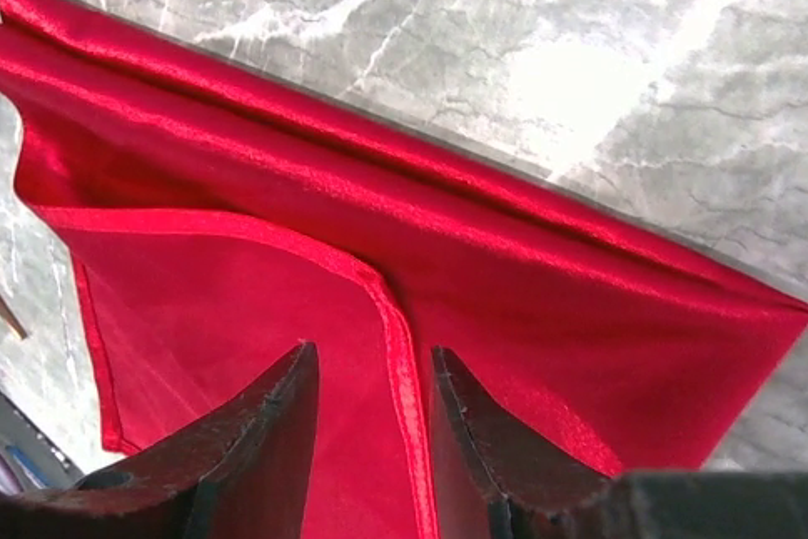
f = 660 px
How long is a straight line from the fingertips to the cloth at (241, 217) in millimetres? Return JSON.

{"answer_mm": 64}

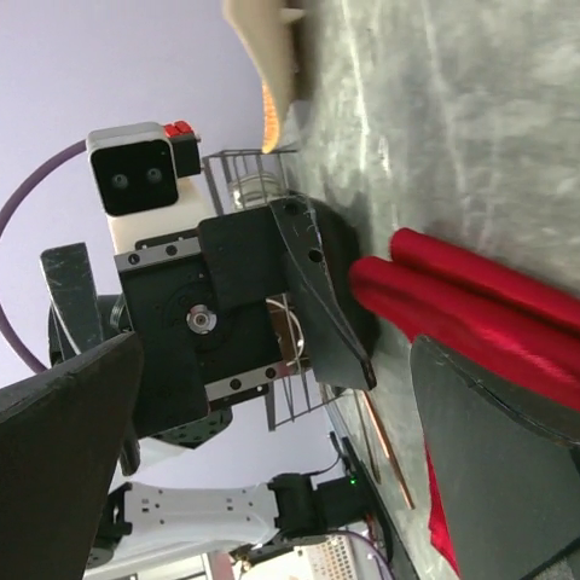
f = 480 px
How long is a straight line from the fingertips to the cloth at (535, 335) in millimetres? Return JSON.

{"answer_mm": 86}

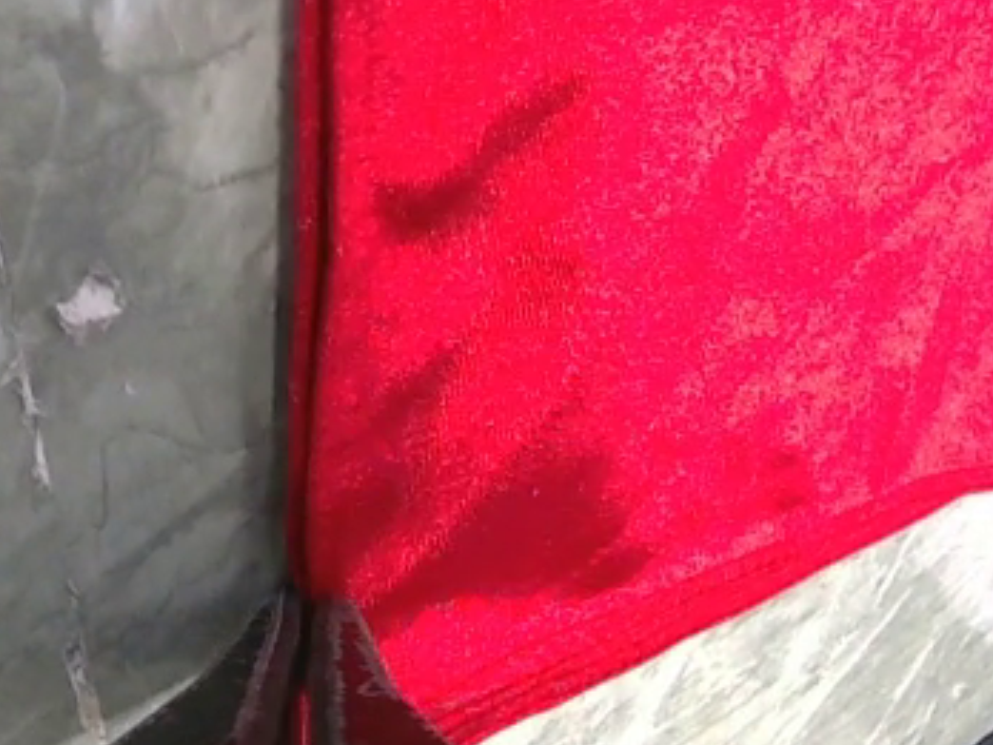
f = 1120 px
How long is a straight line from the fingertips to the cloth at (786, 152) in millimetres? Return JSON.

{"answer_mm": 95}

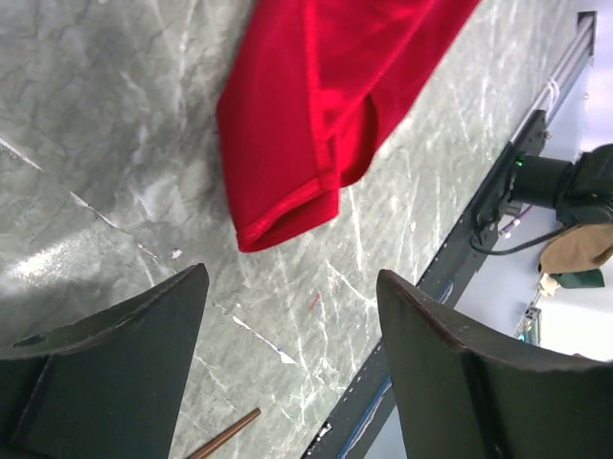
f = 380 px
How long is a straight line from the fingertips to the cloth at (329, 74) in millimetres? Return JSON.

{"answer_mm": 126}

